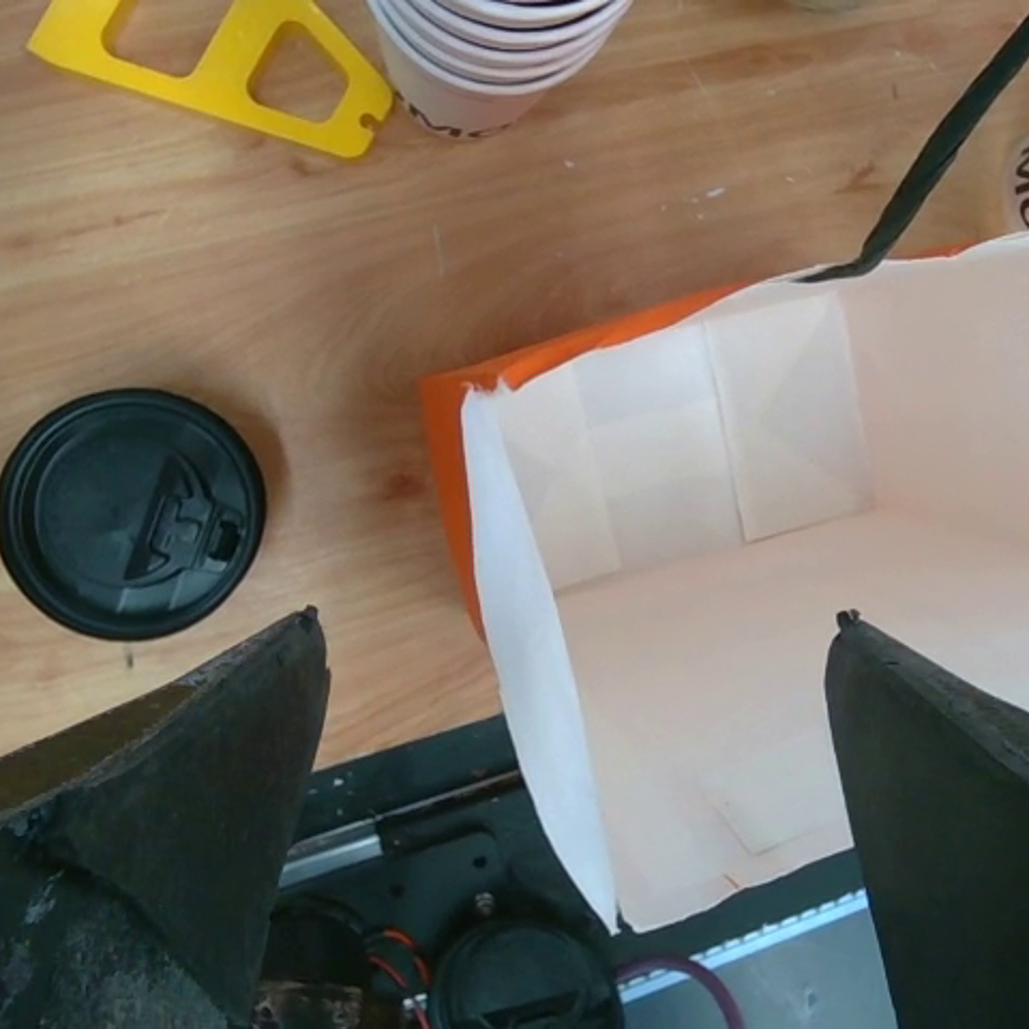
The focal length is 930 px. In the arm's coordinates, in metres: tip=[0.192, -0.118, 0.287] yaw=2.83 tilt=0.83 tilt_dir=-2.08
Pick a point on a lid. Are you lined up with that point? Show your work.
Lid: at (129, 502)
Going straight down, the gripper lands at: (551, 608)
Error right in the picture ≈ -0.122 m
Error up in the picture ≈ 0.007 m
Picture right, in the arm's axes = (cos(yaw), sin(yaw)) = (cos(2.83), sin(2.83)) = (-0.952, 0.307)
Picture up, in the arm's axes = (-sin(yaw), cos(yaw)) = (-0.307, -0.952)
Move = error right * picture right + error up * picture up = -0.122 * (-0.952, 0.307) + 0.007 * (-0.307, -0.952) = (0.114, -0.044) m
Goal = tip + move = (0.192, -0.118) + (0.114, -0.044) = (0.306, -0.162) m
Distance to move = sqrt(0.114^2 + (-0.044)^2) = 0.122 m
Lined up (within 0.02 m)? 0.122 >= 0.02, so no
